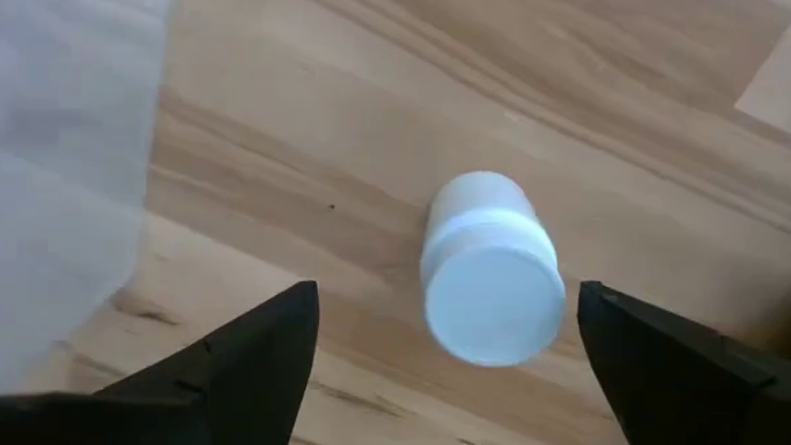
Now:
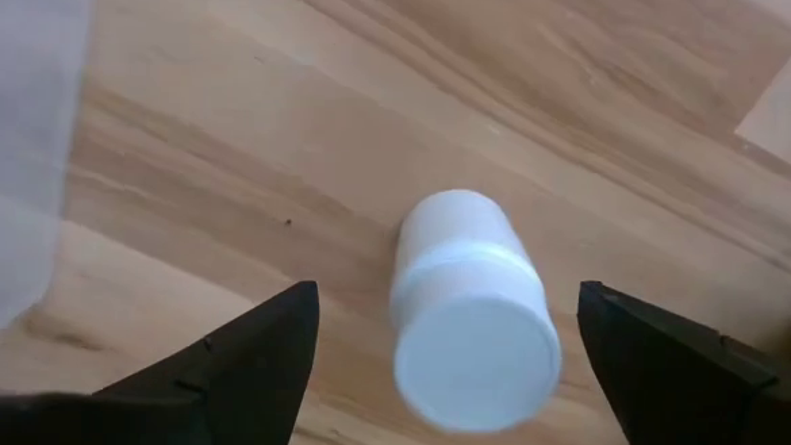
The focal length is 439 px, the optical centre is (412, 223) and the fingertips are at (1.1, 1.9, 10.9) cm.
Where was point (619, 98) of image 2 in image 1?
[623, 81]
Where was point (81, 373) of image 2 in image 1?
[157, 346]
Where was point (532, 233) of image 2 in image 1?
[546, 206]
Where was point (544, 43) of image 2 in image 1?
[550, 37]
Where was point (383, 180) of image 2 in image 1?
[413, 166]
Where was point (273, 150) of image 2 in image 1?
[318, 145]
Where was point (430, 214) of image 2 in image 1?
[454, 191]
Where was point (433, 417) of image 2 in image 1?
[461, 355]
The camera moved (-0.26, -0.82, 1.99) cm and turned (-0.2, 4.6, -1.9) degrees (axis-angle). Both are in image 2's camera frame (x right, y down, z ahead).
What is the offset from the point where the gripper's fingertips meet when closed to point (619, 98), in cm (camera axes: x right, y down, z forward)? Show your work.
Match in image 1: (623, 81)
Lens distortion: small
Corrected for the turn = (623, 81) rotated by (0.2, -4.6, 1.9) degrees = (586, 91)
Disparity in x = 586 − 619 = -33 px
Pixels from centre = 586 − 412 = 174 px
Depth = (focal length × move right − pixels from centre × move ahead) ÷ disparity = (439 × (-0.26) − 174 × 1.99) ÷ (-33) = (-114.14 − 346.26) ÷ (-33) = -460.4 ÷ (-33) = 14.0 cm
Right of the camera = (x − centre x) × depth ÷ focal length = (619 − 412) × 14.0 ÷ 439 = 6.6 cm
Down from the camera = (y − centre y) × depth ÷ focal length = (98 − 223) × 14.0 ÷ 439 = -4.0 cm
From the fingertips = (right, down, depth) − fingertips = (6.6, -4.0, 14.0) − (1.1, 1.9, 10.9) = (5.5, -5.9, 3.1) cm
Between the fingers? no
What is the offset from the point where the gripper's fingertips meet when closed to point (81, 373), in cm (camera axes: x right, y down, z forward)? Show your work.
Match in image 1: (157, 346)
Lens distortion: small
Corrected for the turn = (157, 346) rotated by (0.2, -4.6, 1.9) degrees = (104, 341)
Disparity in y = 341 − 373 = -32 px
Pixels from centre = 341 − 223 = 118 px
Depth = (focal length × move down − pixels from centre × move ahead) ÷ disparity = (439 × (-0.82) − 118 × 1.99) ÷ (-32) = (-359.98 − 234.82) ÷ (-32) = -594.8 ÷ (-32) = 18.6 cm
Right of the camera ≈ -14.2 cm
Down from the camera ≈ 6.5 cm
From the fingertips = (right, down, depth) − fingertips = (-14.2, 6.5, 18.6) − (1.1, 1.9, 10.9) = (-15.3, 4.6, 7.7) cm
Between the fingers? no
